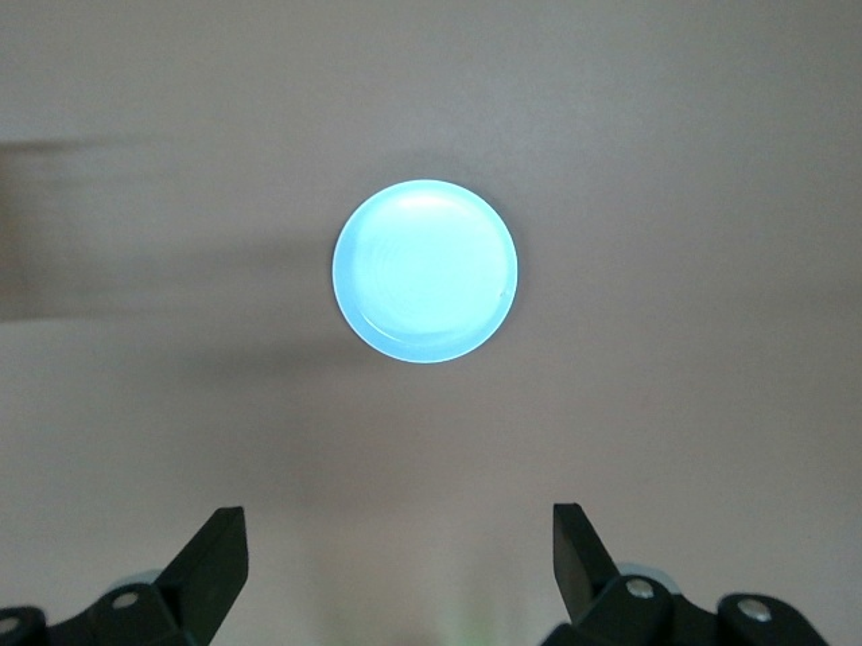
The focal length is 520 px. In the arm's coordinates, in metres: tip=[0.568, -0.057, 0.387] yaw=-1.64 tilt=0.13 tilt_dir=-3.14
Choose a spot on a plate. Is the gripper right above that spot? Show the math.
Plate: at (424, 269)
Where the gripper would land: (416, 293)
Gap right in the image ≈ 0.009 m
Gap up in the image ≈ 0.025 m
Image right, in the arm's axes = (cos(yaw), sin(yaw)) = (cos(-1.64), sin(-1.64)) = (-0.069, -0.998)
Image up, in the arm's axes = (-sin(yaw), cos(yaw)) = (0.998, -0.069)
Move = gap right × image right + gap up × image up = 0.009 × (-0.069, -0.998) + 0.025 × (0.998, -0.069) = (0.024, -0.011) m
New position = tip + move = (0.568, -0.057) + (0.024, -0.011) = (0.592, -0.068) m
Distance to move = √(0.024² + (-0.011)²) = 0.026 m
Lined up (within 0.02 m)? 0.026 ≥ 0.02, so no
